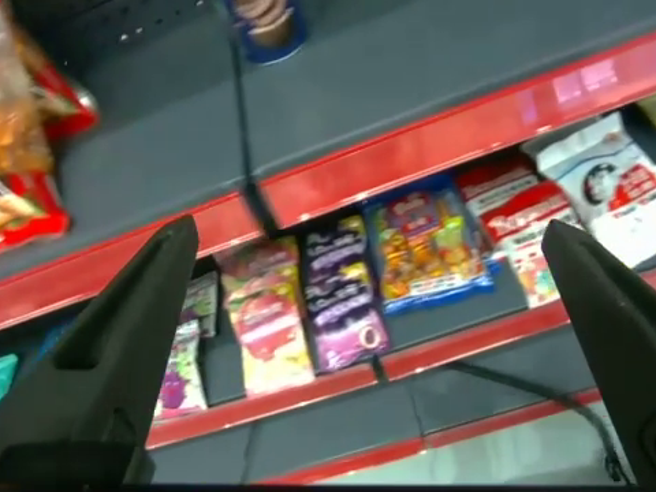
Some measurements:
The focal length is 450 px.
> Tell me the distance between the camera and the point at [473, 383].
97.9cm
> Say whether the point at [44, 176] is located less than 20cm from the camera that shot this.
no
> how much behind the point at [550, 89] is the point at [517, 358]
66.8cm
